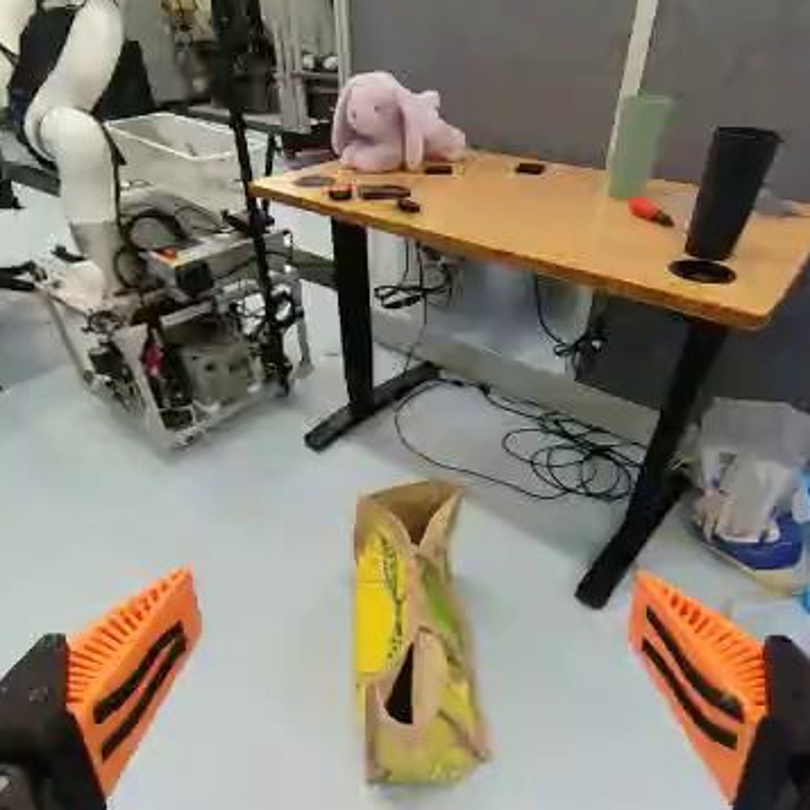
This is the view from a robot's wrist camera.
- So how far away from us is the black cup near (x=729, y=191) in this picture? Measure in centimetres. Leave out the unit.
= 76.2
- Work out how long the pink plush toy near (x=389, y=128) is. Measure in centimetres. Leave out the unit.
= 26.2
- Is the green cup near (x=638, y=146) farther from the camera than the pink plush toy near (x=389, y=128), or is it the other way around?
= pink plush toy
